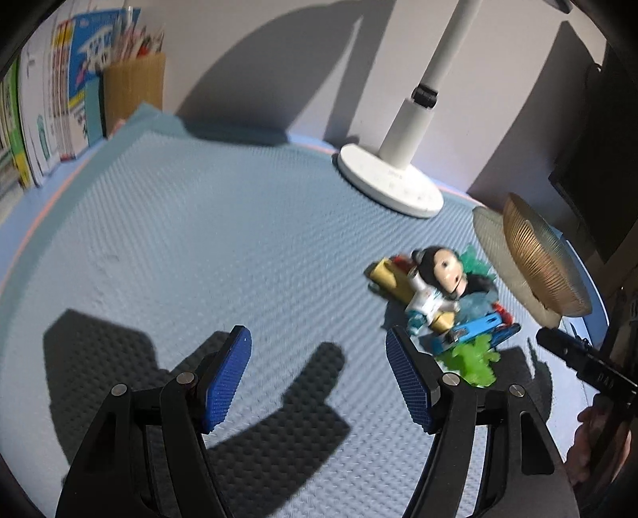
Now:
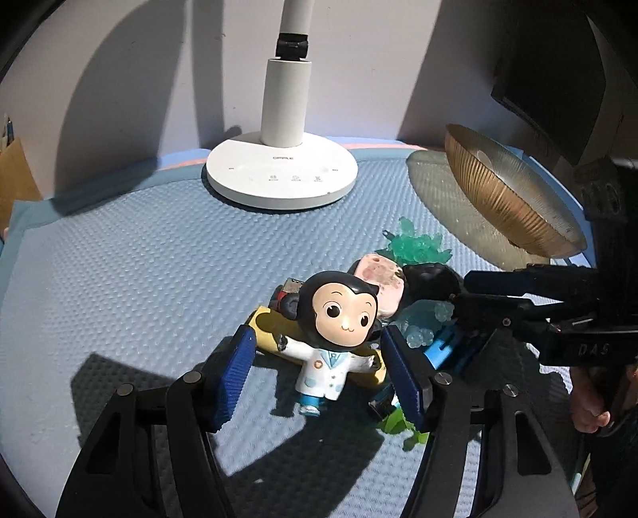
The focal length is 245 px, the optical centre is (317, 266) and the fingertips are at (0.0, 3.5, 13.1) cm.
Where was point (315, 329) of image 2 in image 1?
[431, 273]
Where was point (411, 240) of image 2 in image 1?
[473, 259]
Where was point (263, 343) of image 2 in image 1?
[382, 280]
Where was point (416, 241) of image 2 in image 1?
[476, 261]
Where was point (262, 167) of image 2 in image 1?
[382, 174]
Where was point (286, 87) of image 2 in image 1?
[413, 125]
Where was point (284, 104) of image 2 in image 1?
[407, 136]
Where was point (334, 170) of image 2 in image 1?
[429, 197]
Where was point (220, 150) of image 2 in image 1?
[350, 149]
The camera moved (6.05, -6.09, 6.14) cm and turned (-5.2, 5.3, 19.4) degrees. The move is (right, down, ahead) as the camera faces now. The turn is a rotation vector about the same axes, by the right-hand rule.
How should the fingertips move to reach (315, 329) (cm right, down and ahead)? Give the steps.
Same point in image 1: (431, 273)
Lens distortion: small
Corrected for the turn = (431, 273) rotated by (5.2, -5.3, -19.4) degrees = (398, 218)
Parallax in y = 218 − 329 = -111 px
Pixels from centre = 218 − 266 = -48 px
Depth = (focal length × move down − pixels from centre × move ahead) ÷ parallax = (245 × (-6.09) − (-48) × 6.14) ÷ (-111) = (-1492.05 − (-294.72)) ÷ (-111) = -1197.33 ÷ (-111) = 10.8 cm
Right of the camera = (x − centre x) × depth ÷ focal length = (315 − 317) × 10.8 ÷ 245 = -0.1 cm
Down from the camera = (y − centre y) × depth ÷ focal length = (329 − 266) × 10.8 ÷ 245 = 2.8 cm
From the fingertips = (right, down, depth) − fingertips = (-0.1, 2.8, 10.8) − (0.0, 3.5, 13.1) = (-0.1, -0.7, -2.3) cm
Between the fingers? maybe
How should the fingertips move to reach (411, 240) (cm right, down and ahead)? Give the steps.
Same point in image 1: (473, 259)
Lens distortion: too large to triangulate
Depth ≈ 17.9 cm
Right of the camera ≈ 7.3 cm
Down from the camera ≈ -2.0 cm
From the fingertips = (right, down, depth) − fingertips = (7.3, -2.0, 17.9) − (0.0, 3.5, 13.1) = (7.3, -5.5, 4.8) cm
Between the fingers? no
